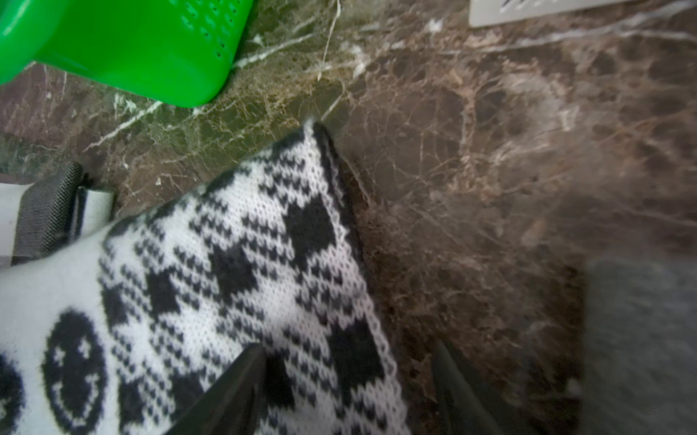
gap fingertips the grey cloth at [625, 313]:
8.9 cm.
